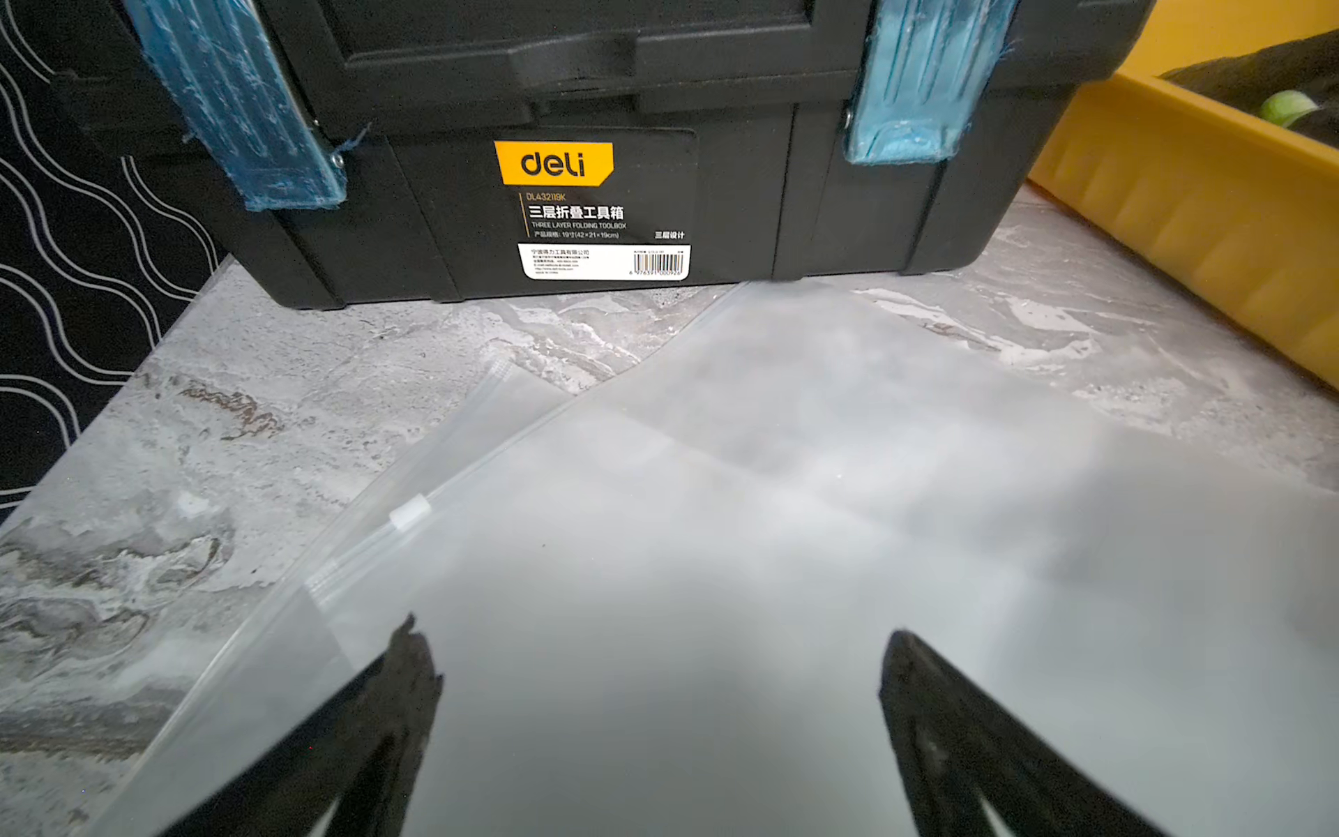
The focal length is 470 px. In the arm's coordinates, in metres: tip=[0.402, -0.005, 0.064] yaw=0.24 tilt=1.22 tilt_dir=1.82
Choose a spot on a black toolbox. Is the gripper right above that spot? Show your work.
Black toolbox: at (708, 91)
Spot straight below the gripper: (668, 717)
Error right in the image ≈ 0.022 m
Error up in the image ≈ 0.165 m
Image right, in the arm's axes = (cos(yaw), sin(yaw)) = (cos(0.24), sin(0.24)) = (0.971, 0.238)
Image up, in the arm's axes = (-sin(yaw), cos(yaw)) = (-0.238, 0.971)
Move = error right * image right + error up * image up = 0.022 * (0.971, 0.238) + 0.165 * (-0.238, 0.971) = (-0.018, 0.165) m
Goal = tip + move = (0.402, -0.005) + (-0.018, 0.165) = (0.384, 0.160) m
Length of the move = sqrt((-0.018)^2 + 0.165^2) = 0.166 m
Lined up (within 0.02 m)? 0.166 >= 0.02, so no
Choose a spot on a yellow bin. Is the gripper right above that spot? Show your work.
Yellow bin: at (1211, 190)
Spot straight below the gripper: (668, 717)
Error right in the image ≈ 0.234 m
Error up in the image ≈ 0.164 m
Image right, in the arm's axes = (cos(yaw), sin(yaw)) = (cos(0.24), sin(0.24)) = (0.971, 0.238)
Image up, in the arm's axes = (-sin(yaw), cos(yaw)) = (-0.238, 0.971)
Move = error right * image right + error up * image up = 0.234 * (0.971, 0.238) + 0.164 * (-0.238, 0.971) = (0.188, 0.215) m
Goal = tip + move = (0.402, -0.005) + (0.188, 0.215) = (0.590, 0.210) m
Length of the move = sqrt(0.188^2 + 0.215^2) = 0.286 m
Lined up (within 0.02 m)? 0.286 >= 0.02, so no
